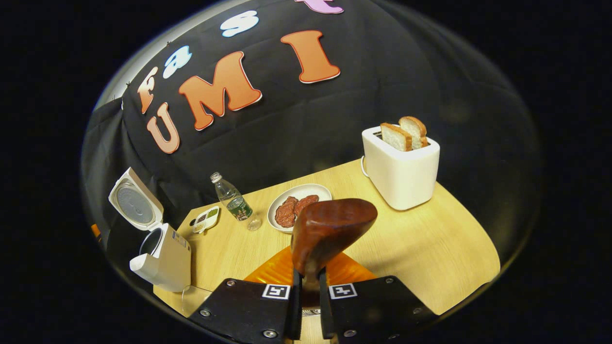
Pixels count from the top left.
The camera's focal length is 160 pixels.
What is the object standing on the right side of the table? It is a white toaster with slices of bread in it.
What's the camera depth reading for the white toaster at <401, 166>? Measured from the camera, the white toaster at <401, 166> is 24 cm away.
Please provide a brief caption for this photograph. Gripper over a table with food
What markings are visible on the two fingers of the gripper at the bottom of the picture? Each finger bears a square black-and-white marker.
